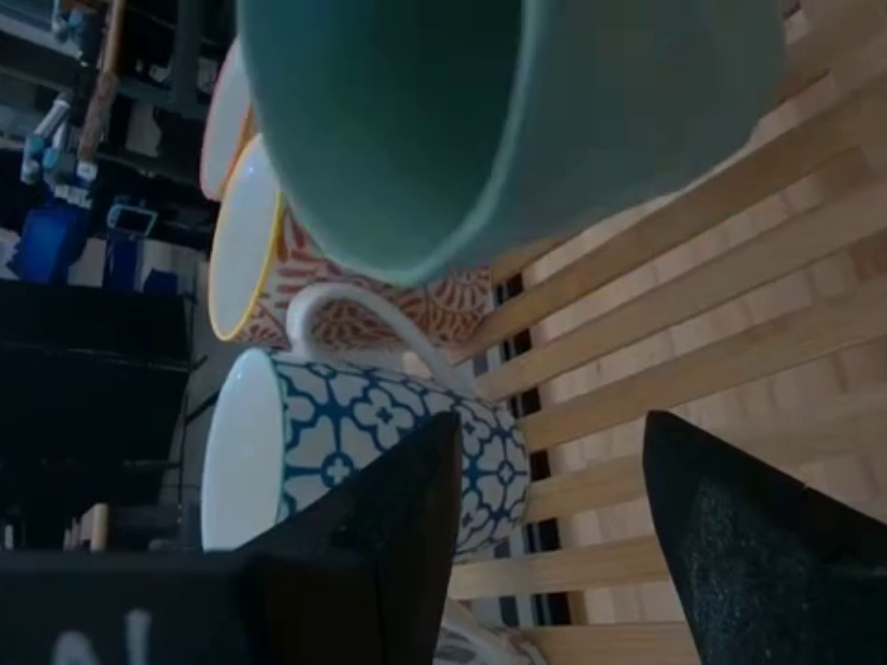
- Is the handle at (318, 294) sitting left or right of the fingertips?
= left
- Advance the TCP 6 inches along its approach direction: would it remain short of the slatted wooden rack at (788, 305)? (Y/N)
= N
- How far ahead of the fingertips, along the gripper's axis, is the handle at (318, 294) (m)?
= 0.10
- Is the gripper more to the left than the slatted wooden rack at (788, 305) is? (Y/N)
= Y
